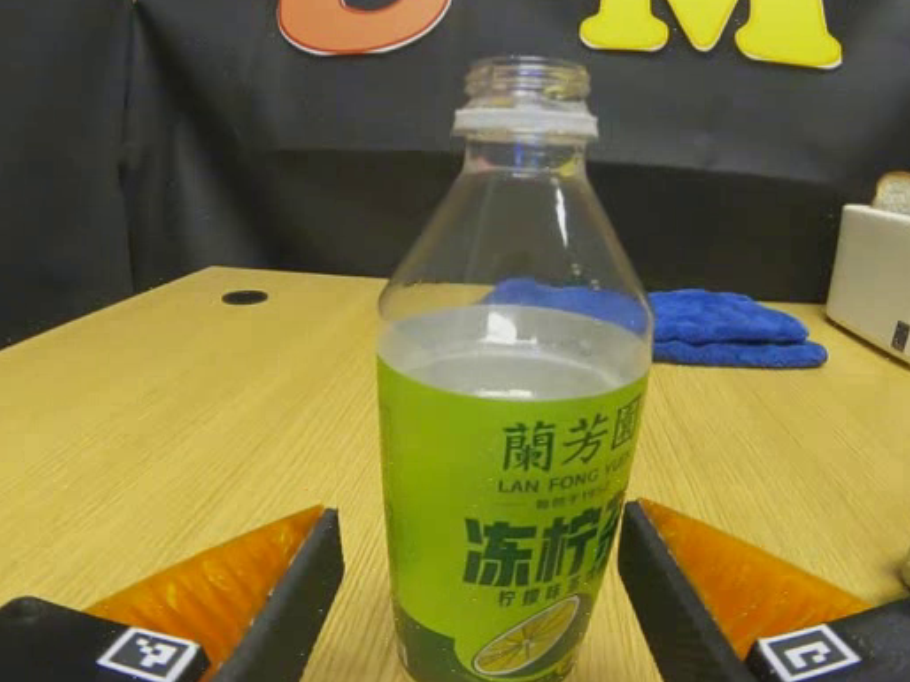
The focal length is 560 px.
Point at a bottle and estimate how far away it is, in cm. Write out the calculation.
Location: (514, 342)
Opposite edges: (379, 381), (643, 392)
Apparent size = √((643 − 379)² + (392 − 381)²) = 264 px
True size ≈ 5.3 cm
Distance from the camera = focal length × true size / apparent size = 560 × 5.3 / 264 = 11.2 cm
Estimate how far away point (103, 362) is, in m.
0.385
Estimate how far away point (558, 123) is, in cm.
10.5
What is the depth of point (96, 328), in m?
0.460
